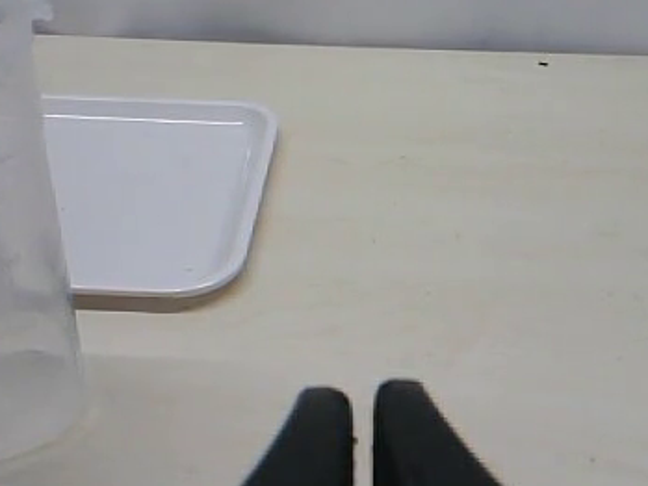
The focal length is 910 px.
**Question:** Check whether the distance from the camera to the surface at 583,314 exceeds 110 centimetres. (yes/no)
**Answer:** no

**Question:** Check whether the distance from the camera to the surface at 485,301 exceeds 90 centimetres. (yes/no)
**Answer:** no

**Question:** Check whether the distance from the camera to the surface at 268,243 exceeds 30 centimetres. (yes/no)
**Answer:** yes

